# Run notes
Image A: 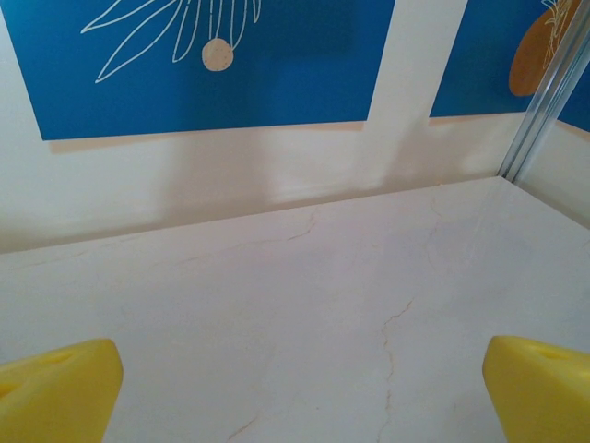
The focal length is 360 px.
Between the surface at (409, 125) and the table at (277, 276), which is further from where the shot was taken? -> the surface at (409, 125)
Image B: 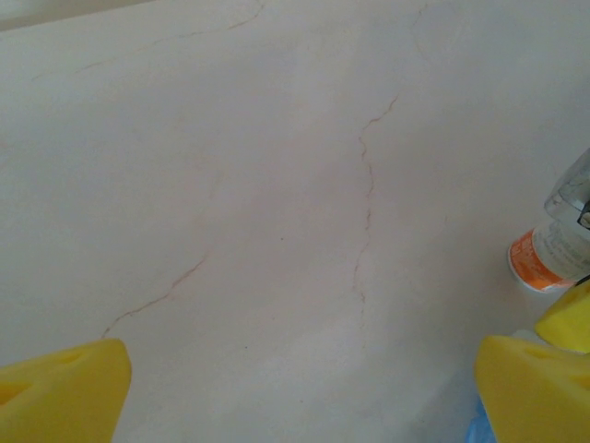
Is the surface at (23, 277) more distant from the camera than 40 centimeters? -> nope
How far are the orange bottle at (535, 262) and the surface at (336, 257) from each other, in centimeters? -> 13.3 centimeters
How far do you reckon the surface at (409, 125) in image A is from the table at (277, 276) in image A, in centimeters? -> 34.0 centimeters
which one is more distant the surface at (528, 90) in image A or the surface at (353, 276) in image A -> the surface at (528, 90) in image A
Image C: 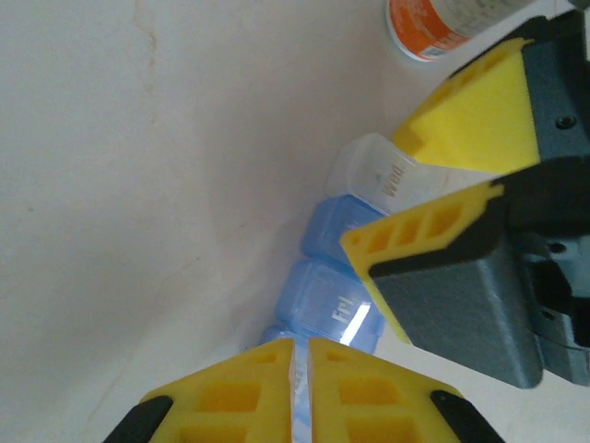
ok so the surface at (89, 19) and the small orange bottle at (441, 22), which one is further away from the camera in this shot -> the small orange bottle at (441, 22)
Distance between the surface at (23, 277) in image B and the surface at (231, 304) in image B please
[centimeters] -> 12.8 centimeters
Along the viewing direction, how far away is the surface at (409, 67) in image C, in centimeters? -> 18.7 centimeters
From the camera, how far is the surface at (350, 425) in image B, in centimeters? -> 20.2 centimeters
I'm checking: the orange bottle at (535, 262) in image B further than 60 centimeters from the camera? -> nope
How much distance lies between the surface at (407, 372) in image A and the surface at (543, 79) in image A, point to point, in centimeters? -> 62.3 centimeters
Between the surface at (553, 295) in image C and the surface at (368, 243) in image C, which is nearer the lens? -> the surface at (553, 295) in image C
